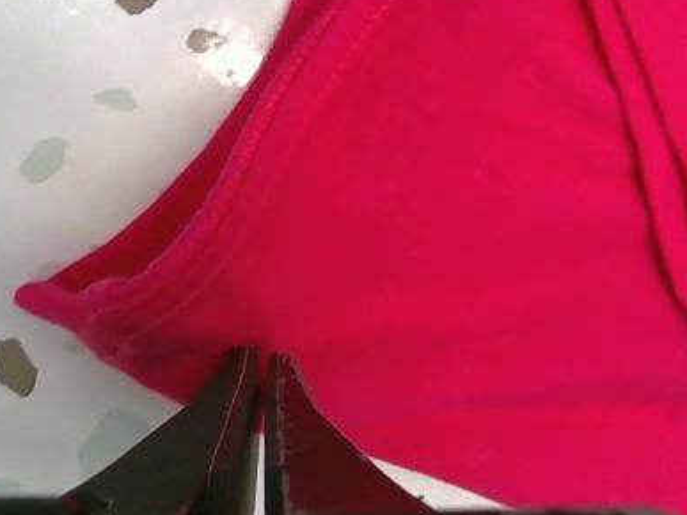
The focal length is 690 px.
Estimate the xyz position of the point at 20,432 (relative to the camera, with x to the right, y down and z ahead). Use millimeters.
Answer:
(-73, 39, 151)

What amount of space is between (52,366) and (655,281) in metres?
0.155

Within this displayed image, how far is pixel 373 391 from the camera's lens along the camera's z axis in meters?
0.171

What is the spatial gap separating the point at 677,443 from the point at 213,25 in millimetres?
174

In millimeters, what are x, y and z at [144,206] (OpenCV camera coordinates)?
(-44, -11, 150)

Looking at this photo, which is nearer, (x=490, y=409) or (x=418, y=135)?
(x=418, y=135)

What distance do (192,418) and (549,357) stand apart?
113mm

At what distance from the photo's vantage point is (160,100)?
0.146 meters

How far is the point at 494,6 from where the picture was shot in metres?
0.159

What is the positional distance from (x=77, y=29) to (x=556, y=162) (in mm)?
115

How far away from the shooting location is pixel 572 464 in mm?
198

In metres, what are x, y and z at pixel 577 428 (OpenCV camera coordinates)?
(0.064, 0.047, 0.195)

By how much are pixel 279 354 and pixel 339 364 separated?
0.029 metres

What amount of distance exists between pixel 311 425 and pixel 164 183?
0.073m

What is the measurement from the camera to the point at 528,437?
19.0 centimetres

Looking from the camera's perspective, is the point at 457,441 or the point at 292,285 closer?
the point at 292,285

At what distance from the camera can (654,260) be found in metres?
0.189

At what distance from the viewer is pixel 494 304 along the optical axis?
0.576 feet

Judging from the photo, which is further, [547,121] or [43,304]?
[547,121]

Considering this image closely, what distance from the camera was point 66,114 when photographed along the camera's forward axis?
141mm

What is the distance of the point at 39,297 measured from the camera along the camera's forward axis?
14.4 cm
